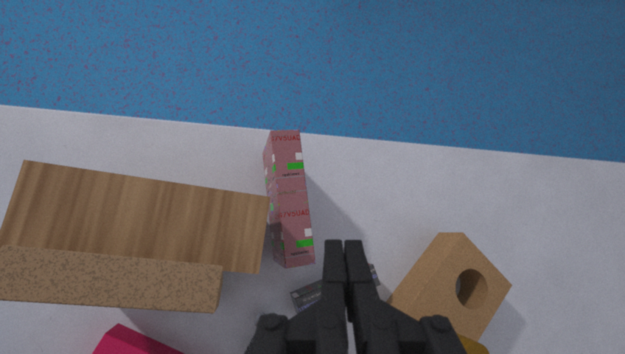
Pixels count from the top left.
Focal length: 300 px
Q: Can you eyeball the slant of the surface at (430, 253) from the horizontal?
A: 90 degrees
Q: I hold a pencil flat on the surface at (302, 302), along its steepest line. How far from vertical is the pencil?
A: 90 degrees
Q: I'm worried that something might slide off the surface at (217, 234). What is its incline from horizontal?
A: 0 degrees
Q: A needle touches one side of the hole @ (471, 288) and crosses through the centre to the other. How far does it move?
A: 3.5 cm
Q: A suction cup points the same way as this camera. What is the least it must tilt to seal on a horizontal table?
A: 18 degrees
